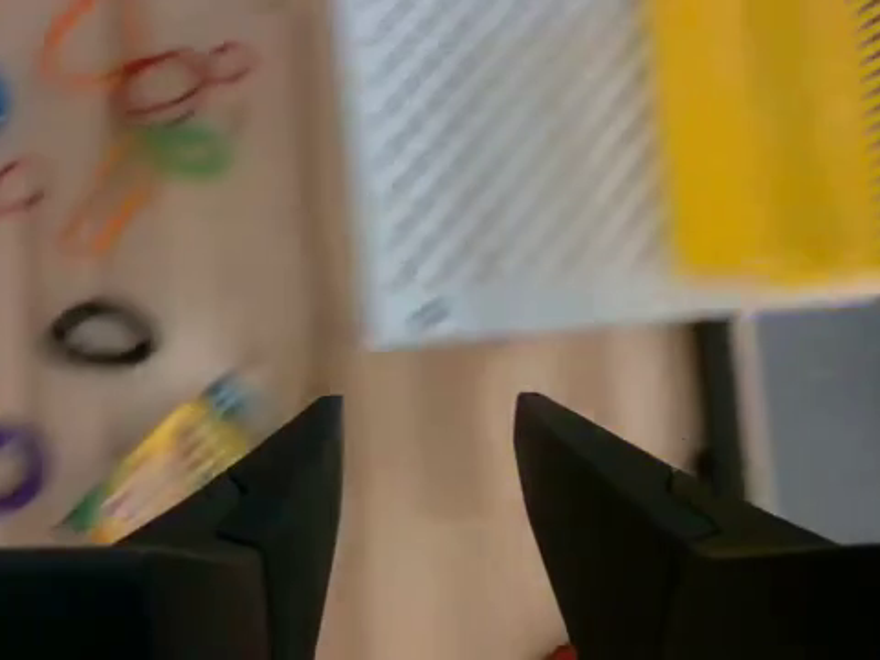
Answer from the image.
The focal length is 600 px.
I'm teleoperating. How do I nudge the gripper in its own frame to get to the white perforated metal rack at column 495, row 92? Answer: 3.3 cm right; 6.0 cm up; 15.7 cm forward
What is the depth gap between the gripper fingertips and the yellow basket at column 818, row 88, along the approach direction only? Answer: 16.8 cm
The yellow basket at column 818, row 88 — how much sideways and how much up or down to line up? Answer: 16.8 cm right; 6.2 cm up
